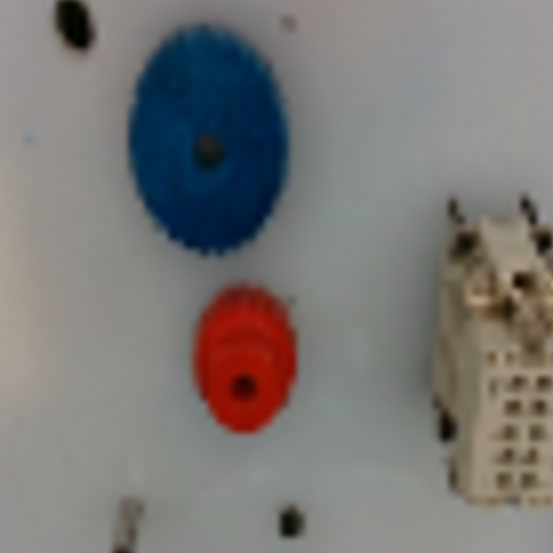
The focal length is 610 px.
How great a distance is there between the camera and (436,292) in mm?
352

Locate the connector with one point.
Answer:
[508, 364]

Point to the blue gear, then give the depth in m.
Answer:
(212,132), 0.308 m

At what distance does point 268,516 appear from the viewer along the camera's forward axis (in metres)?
0.40

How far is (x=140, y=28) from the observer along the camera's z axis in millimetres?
311

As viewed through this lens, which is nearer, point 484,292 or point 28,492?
point 484,292

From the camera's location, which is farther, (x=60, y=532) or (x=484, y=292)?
(x=60, y=532)

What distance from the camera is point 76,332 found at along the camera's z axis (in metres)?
0.37

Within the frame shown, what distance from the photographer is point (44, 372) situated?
380mm

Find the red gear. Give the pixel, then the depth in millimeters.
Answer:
[244,348], 328 millimeters

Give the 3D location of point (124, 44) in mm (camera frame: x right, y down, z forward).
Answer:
(-84, -128, 315)

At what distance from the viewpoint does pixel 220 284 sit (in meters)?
0.35

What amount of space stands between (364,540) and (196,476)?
128 mm

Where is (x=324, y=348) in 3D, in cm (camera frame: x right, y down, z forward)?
(2.9, 4.3, 36.3)

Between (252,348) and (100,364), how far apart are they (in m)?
0.11

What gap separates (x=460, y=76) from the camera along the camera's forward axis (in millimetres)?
312

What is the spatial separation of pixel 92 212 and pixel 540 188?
26.4 centimetres

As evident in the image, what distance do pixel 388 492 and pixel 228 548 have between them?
0.401 feet

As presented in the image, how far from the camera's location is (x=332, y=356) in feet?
1.20
